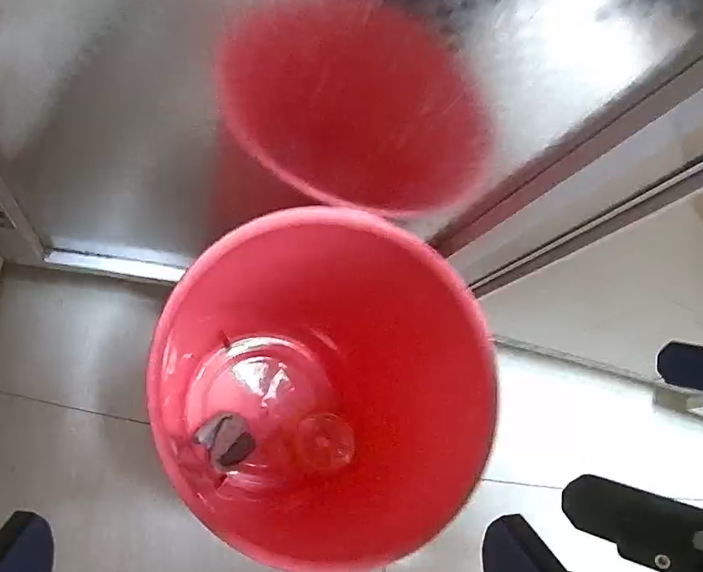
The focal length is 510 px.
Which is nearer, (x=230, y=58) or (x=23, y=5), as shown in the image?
(x=23, y=5)

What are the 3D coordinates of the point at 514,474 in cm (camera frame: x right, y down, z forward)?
(21.9, 23.2, 59.9)

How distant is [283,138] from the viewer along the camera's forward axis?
0.844 ft

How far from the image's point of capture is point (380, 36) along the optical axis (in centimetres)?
18.1

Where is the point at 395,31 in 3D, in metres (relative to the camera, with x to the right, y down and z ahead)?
(0.020, -0.098, 0.178)

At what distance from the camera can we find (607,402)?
69.8 cm

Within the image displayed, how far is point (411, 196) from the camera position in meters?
0.31

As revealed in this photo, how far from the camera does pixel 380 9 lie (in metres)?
0.17

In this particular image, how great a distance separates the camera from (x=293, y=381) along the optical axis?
0.43 meters

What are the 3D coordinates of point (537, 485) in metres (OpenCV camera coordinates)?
(0.259, 0.253, 0.610)

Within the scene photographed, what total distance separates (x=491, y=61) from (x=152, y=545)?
0.48 metres

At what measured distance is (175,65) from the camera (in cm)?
19.9

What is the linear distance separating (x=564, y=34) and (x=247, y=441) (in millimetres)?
371

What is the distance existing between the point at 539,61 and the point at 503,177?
9.3 cm

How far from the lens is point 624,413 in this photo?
71.1cm

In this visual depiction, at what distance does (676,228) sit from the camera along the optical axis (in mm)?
274

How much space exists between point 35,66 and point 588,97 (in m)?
0.25

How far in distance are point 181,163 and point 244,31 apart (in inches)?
4.71

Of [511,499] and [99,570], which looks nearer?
[99,570]

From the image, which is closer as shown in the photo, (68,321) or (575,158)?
(575,158)

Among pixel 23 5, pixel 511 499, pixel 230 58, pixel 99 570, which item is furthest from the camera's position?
pixel 511 499

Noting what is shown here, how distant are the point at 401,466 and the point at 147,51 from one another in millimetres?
314

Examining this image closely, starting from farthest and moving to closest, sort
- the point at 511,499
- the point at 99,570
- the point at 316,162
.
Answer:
the point at 511,499 → the point at 99,570 → the point at 316,162
